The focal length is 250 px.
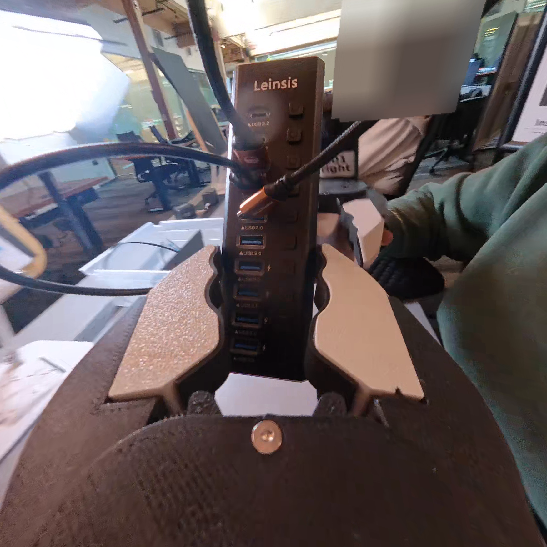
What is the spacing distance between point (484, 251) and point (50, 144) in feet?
2.924

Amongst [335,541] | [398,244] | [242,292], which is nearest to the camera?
[335,541]

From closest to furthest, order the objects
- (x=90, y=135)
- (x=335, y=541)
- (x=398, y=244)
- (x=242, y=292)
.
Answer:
(x=335, y=541), (x=242, y=292), (x=398, y=244), (x=90, y=135)

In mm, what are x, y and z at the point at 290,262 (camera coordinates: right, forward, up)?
(8, 122, 6)

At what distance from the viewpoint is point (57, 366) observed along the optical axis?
0.408 m

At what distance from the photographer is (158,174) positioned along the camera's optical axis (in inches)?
129.44

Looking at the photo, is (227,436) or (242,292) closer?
(227,436)

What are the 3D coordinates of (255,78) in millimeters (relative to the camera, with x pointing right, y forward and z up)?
(-9, 121, 97)

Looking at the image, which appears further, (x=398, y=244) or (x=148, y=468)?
(x=398, y=244)

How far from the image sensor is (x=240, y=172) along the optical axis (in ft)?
0.384

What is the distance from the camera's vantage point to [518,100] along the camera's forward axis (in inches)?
21.21

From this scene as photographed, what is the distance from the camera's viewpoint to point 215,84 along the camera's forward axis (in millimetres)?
79

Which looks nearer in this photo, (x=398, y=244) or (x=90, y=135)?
(x=398, y=244)

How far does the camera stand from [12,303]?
1813 mm

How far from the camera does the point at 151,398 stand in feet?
0.200

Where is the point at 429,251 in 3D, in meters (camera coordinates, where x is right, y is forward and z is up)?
(0.268, 0.438, 0.040)

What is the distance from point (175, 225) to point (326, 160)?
1.888 ft

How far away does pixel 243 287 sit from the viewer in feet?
0.415

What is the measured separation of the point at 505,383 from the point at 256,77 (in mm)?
338

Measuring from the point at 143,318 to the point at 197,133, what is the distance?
1.170m

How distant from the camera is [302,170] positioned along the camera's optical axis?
10.6 centimetres

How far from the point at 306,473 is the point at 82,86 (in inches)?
31.65

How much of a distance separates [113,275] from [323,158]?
1.534ft
